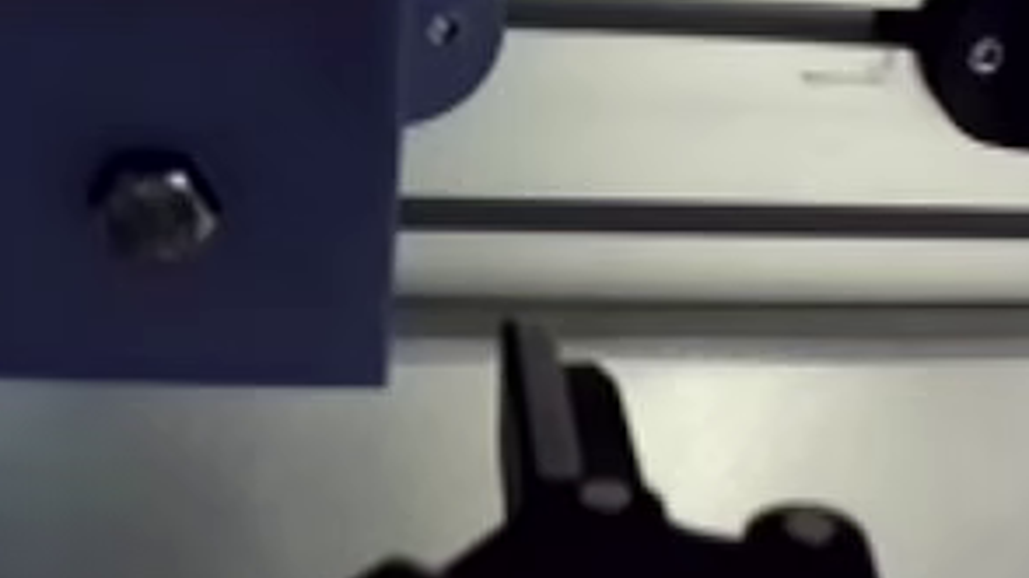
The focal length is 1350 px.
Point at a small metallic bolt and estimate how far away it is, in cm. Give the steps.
Pixel: (159, 208)
Edge pixels: (96, 208), (218, 208)
Size in pixels = 218 - 96 = 122 px
True size: about 1.9 cm
Depth = focal length * true size / size in pixels = 1350 * 1.9 / 122 = 21.0 cm
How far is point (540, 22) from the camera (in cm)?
26.9
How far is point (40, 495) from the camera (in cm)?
32.4
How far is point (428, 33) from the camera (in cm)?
25.5
